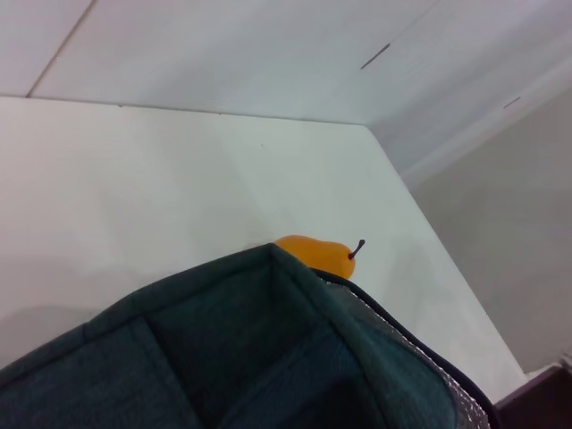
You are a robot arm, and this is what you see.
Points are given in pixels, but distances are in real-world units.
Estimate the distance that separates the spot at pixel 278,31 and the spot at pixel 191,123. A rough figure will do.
roughly 12 centimeters
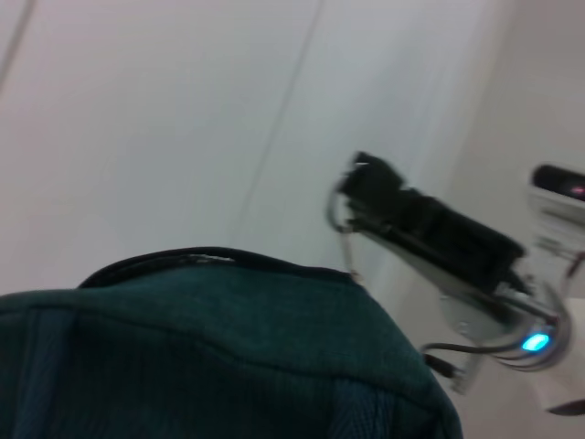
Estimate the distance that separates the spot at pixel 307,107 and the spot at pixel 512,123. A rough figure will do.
roughly 86 centimeters
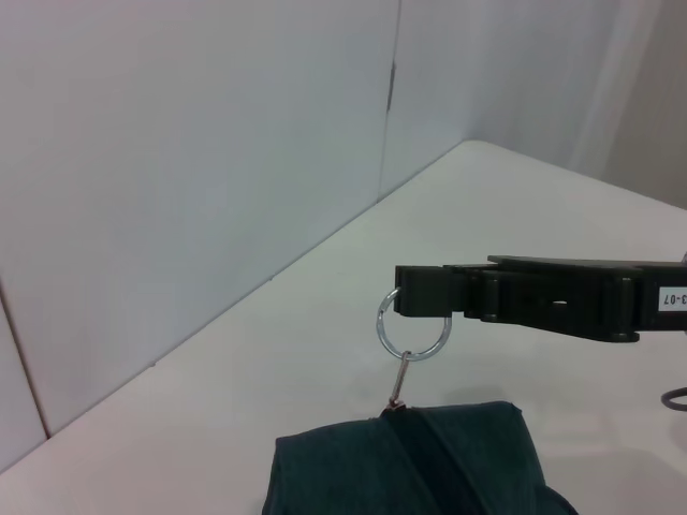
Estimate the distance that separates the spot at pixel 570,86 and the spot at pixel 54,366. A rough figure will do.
roughly 89 centimeters
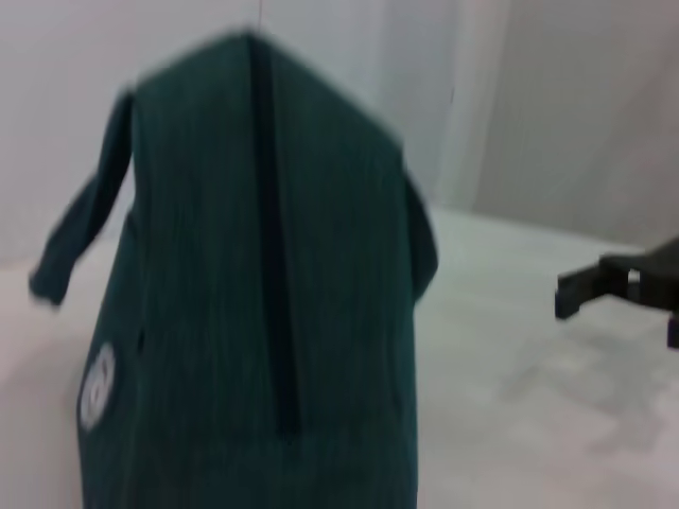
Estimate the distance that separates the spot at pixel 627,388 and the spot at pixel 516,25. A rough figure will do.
roughly 124 centimeters
